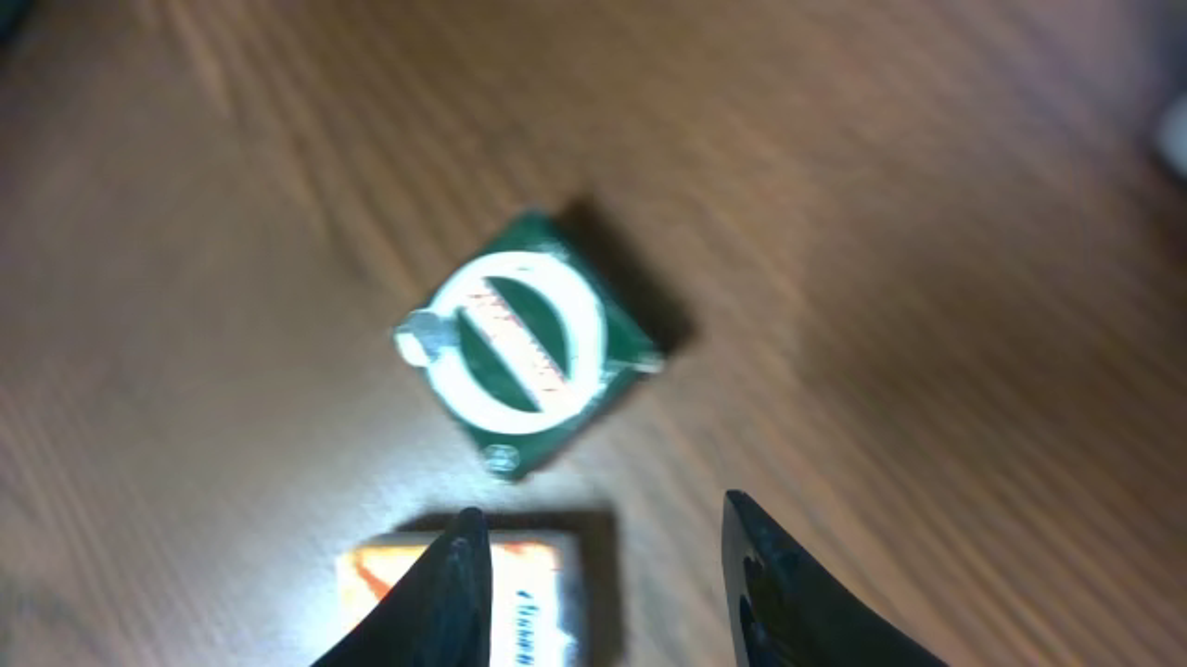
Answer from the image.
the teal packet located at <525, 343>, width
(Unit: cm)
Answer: About 6 cm
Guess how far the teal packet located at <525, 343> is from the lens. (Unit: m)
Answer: About 0.18 m
